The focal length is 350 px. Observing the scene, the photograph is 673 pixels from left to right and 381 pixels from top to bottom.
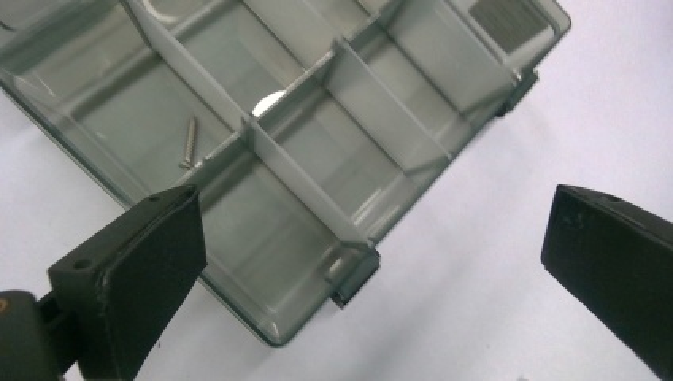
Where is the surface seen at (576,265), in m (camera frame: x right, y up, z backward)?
(0.057, -0.018, -0.081)

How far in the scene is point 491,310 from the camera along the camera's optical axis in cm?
18.5

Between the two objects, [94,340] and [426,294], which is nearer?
[94,340]

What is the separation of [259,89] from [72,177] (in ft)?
0.292

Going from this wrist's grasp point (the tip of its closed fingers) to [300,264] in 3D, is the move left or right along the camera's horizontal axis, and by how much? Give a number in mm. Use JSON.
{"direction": "left", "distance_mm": 27}

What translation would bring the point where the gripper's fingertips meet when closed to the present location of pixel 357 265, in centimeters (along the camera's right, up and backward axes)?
(-0.2, -2.6, -1.5)

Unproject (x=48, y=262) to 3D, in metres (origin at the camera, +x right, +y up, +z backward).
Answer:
(-0.118, -0.029, -0.139)

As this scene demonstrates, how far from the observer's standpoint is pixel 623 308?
70 millimetres

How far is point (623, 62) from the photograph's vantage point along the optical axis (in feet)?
0.753

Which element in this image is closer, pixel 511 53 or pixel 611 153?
pixel 511 53

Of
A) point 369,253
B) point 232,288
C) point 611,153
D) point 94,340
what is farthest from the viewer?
point 611,153

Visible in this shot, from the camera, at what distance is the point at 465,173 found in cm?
19.0

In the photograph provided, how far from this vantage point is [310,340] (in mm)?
161

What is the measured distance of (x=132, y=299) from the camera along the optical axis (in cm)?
6.2

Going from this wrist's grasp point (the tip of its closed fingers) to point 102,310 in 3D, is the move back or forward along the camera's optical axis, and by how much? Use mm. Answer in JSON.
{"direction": "back", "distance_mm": 57}

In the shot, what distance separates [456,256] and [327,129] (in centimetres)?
9.5

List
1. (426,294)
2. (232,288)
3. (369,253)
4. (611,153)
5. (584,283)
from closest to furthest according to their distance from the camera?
(584,283)
(369,253)
(232,288)
(426,294)
(611,153)

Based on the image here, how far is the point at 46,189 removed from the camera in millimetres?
142

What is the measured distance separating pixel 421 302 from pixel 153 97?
0.162 meters

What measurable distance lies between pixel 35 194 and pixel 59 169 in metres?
0.013

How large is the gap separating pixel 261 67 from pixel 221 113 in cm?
3.4

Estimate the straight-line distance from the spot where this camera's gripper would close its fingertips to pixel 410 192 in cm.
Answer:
7.3

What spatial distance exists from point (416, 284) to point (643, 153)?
0.183m

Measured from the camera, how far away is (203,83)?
0.455 ft

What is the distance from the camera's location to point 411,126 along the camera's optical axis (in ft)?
0.469

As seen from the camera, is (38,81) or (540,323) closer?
(38,81)

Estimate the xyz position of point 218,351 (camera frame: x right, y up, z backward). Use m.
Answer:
(-0.052, -0.071, -0.151)
